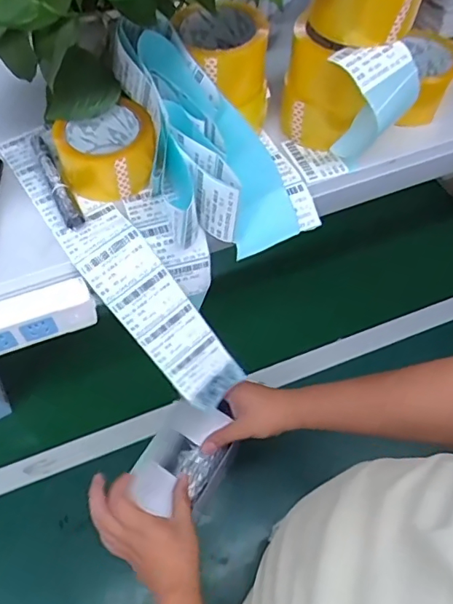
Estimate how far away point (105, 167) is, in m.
0.512
